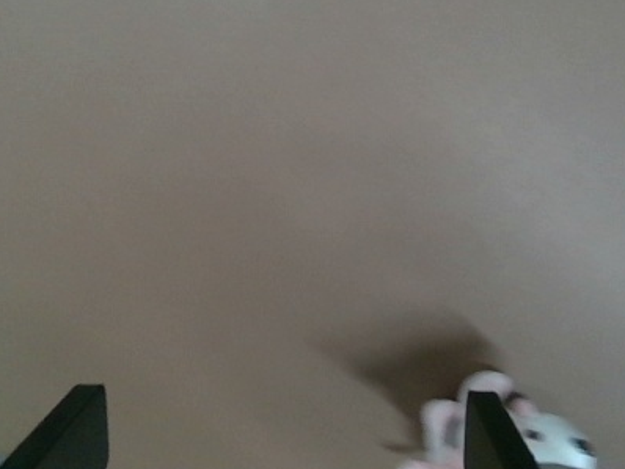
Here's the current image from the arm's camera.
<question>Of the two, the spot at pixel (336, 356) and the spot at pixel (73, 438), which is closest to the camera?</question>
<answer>the spot at pixel (73, 438)</answer>
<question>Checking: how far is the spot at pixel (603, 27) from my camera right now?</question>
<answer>491 mm</answer>
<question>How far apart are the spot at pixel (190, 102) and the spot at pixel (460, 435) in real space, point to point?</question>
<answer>388 mm</answer>
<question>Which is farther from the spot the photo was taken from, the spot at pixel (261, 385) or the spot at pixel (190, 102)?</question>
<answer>the spot at pixel (261, 385)</answer>
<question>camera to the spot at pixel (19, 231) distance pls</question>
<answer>567 mm</answer>
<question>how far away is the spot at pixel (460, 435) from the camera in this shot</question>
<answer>570 mm</answer>
